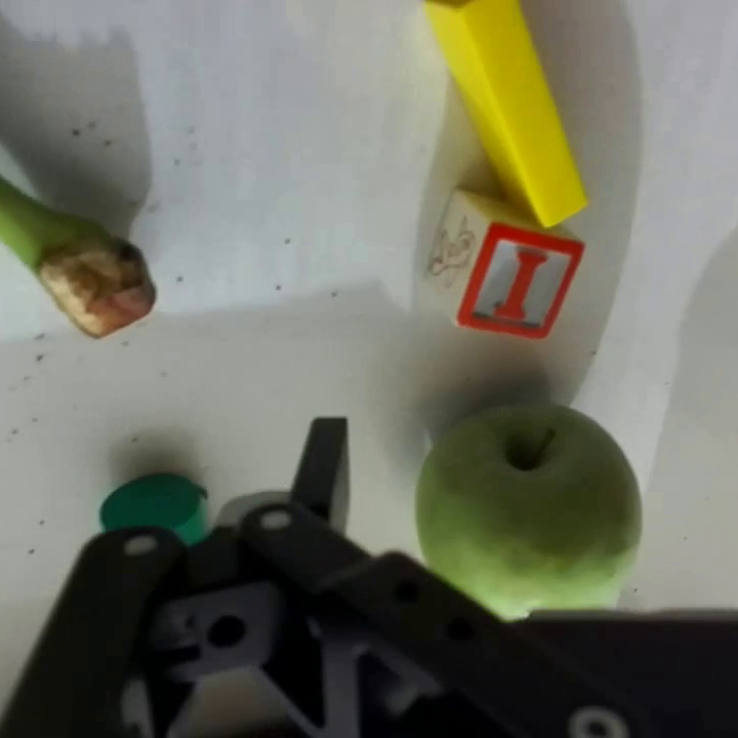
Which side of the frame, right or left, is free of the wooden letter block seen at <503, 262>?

Left.

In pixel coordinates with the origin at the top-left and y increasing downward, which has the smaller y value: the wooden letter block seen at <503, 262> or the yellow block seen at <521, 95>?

The yellow block.

